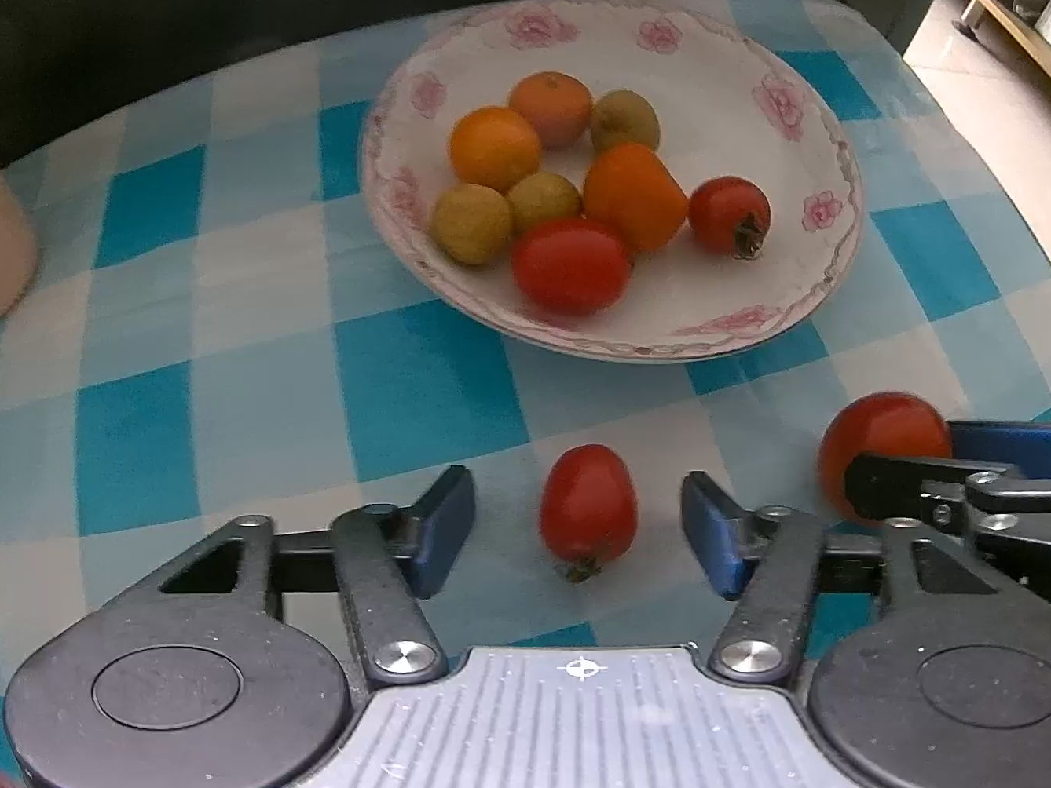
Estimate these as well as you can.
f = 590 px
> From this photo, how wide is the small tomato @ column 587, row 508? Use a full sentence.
The small tomato @ column 587, row 508 measures 1.1in across.
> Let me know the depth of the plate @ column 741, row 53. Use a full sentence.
The z-distance from the camera to the plate @ column 741, row 53 is 9.2in.
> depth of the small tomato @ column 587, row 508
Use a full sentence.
In this image, the depth of the small tomato @ column 587, row 508 is roughly 5.9in.
